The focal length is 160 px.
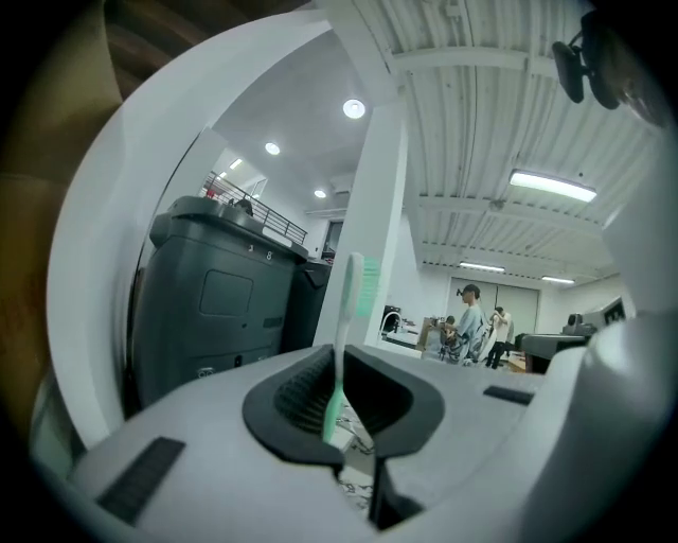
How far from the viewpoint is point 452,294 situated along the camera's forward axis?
5.137 metres

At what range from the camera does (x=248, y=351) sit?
1.646 ft

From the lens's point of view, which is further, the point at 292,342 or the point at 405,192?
the point at 405,192

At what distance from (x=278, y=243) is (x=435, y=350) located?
5705mm

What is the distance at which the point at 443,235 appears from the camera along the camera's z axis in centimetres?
343.7

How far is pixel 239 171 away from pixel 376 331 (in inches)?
265.26

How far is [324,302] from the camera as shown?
2.496 feet

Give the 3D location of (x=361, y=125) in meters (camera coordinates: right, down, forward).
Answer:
(0.577, -3.552, 3.156)

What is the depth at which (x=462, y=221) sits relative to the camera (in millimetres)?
2600

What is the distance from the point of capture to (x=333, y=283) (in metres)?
0.762

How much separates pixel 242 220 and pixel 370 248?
0.517m

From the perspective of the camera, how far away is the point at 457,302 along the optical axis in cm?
498.9

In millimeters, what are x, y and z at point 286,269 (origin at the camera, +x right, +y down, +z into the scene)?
(-217, 4, 650)

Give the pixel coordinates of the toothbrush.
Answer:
(339,347)

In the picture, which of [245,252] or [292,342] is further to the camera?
[292,342]

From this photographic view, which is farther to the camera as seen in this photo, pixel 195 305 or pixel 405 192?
pixel 405 192

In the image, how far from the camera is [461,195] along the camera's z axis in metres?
1.976

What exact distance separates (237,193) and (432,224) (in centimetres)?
638.9
